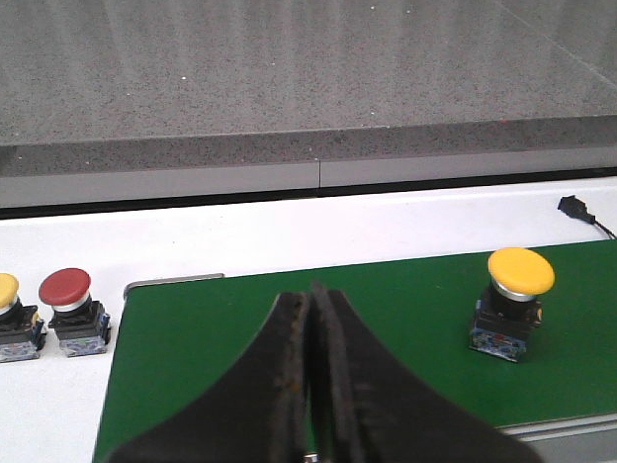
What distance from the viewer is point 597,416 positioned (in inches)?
12.07

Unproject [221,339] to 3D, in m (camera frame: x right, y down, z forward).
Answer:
(-0.063, 0.078, 0.356)

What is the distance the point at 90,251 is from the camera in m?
0.52

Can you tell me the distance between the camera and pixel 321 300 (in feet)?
0.37

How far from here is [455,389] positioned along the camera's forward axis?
0.32 meters

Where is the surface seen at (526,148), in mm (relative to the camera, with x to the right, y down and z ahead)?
(259, -98, 577)

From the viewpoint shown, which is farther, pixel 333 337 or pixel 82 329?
pixel 82 329

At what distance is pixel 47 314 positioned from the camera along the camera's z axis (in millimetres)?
462

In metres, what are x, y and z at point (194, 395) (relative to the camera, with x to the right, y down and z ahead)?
(-0.075, 0.107, 0.323)

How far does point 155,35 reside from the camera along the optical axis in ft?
2.45

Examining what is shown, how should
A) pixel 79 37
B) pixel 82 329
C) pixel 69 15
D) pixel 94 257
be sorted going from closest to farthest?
pixel 82 329 < pixel 94 257 < pixel 79 37 < pixel 69 15

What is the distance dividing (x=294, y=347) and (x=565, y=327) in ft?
1.09

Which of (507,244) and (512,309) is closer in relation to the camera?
(512,309)

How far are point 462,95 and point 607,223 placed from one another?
22.0 centimetres

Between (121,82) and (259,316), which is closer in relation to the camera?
(259,316)

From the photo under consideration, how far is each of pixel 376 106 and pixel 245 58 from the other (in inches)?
8.74

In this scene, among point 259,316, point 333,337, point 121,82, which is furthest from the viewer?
point 121,82

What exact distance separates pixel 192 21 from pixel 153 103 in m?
0.29

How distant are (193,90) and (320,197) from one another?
0.683 ft

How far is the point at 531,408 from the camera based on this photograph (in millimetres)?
313

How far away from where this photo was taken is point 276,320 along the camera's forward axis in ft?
0.34

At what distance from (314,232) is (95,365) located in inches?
9.92

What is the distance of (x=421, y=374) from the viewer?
0.33 meters
